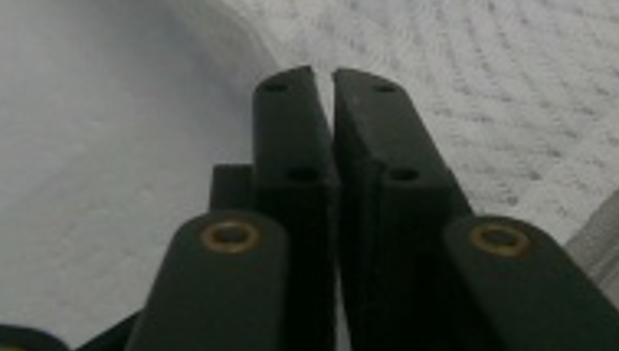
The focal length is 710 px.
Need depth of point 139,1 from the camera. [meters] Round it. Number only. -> 0.14
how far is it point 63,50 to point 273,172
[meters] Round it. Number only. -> 0.07
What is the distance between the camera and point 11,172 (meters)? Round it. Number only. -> 0.12
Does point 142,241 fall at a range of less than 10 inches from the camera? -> Yes.
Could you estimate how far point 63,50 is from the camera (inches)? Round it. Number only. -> 5
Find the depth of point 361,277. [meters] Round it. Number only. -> 0.09
